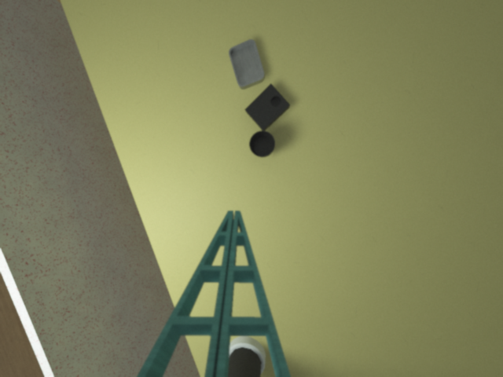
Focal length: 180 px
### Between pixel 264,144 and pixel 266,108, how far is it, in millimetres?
Around 67 mm.

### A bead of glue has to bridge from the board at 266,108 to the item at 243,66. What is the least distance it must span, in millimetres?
Around 20 mm.

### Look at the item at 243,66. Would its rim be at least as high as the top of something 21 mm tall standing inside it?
No.

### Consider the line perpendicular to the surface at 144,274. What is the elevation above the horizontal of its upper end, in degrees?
Around 0°.

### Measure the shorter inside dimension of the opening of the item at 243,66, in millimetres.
Around 49 mm.

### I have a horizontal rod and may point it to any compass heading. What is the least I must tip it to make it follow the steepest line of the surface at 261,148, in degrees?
Around 0°.

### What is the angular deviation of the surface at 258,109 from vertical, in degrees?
Around 90°.

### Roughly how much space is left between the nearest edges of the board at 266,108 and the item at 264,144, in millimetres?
Around 7 mm.

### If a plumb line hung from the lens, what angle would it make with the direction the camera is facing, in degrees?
Around 10°.

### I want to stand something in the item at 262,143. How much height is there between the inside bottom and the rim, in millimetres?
Around 40 mm.

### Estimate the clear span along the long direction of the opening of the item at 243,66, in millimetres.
Around 71 mm.

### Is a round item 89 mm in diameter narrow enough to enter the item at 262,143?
No.

